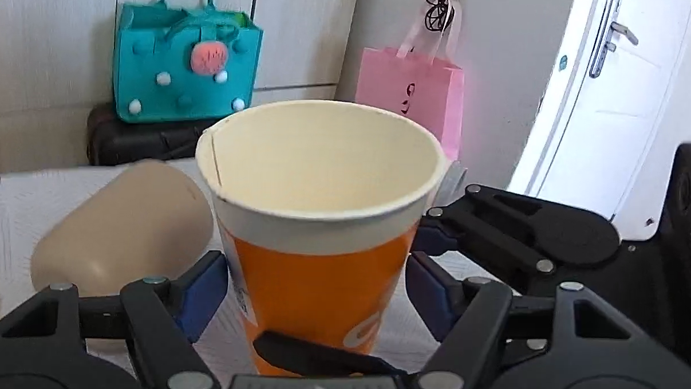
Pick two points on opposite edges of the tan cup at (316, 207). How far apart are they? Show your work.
Real size: about 9.0 cm
Opposite edges: (304, 338), (327, 101)
Size in pixels = sqrt((327 - 304)^2 + (338 - 101)^2) = 238 px
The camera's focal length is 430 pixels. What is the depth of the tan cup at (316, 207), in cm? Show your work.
Depth = focal length * real size / size in pixels = 430 * 9.0 / 238 = 16.3 cm
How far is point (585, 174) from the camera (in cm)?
104.8
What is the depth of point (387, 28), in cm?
114.3
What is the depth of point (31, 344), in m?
0.061
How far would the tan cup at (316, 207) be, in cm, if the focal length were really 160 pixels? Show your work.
Depth = focal length * real size / size in pixels = 160 * 9.0 / 238 = 6.1 cm
